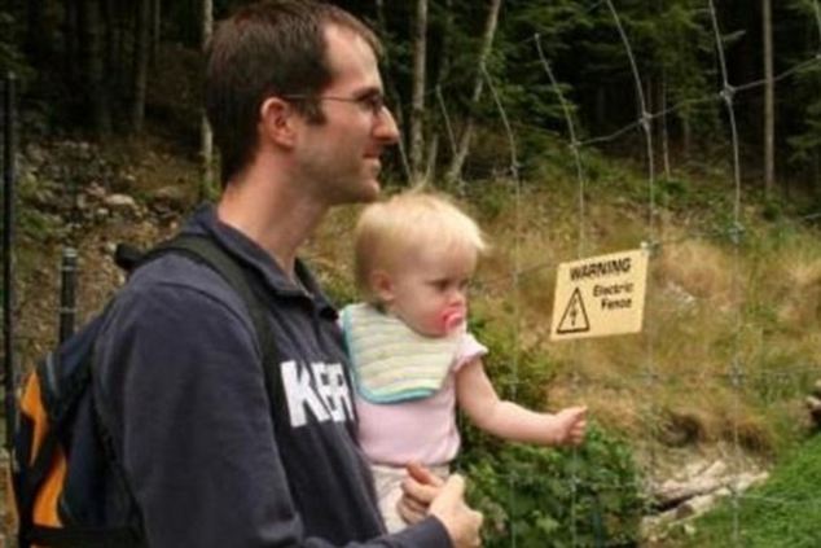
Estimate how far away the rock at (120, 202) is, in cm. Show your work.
Opposite edges: (103, 199), (136, 203)
Physical size ≈ 32.4 cm
Apparent size = √((136 − 103)² + (203 − 199)²) = 33 px
Focal length ≈ 1420 px
Distance from the camera = focal length × physical size / apparent size = 1420 × 32.4 / 33 = 1394.2 cm
